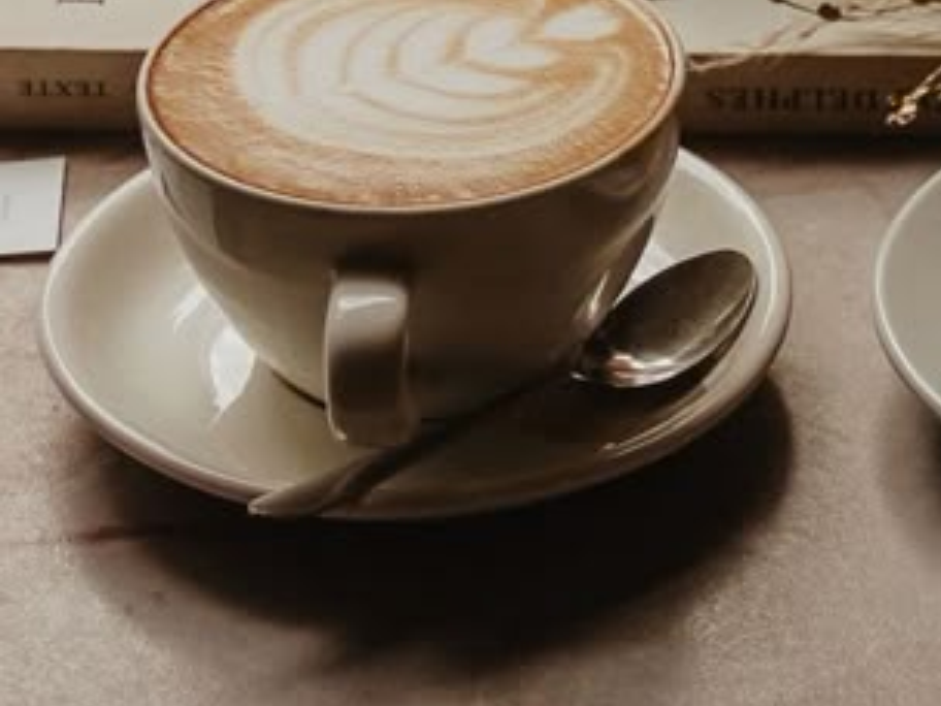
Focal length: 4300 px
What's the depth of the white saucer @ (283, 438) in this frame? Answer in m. I'd estimate 0.880 m.
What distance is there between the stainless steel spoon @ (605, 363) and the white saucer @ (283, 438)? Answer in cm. Roughly 6.9 cm.
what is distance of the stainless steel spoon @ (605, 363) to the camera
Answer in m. The stainless steel spoon @ (605, 363) sits about 0.896 m away.
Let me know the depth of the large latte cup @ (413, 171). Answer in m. Approximately 0.850 m.
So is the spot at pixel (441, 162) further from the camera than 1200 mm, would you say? no
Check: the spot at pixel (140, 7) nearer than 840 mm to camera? no
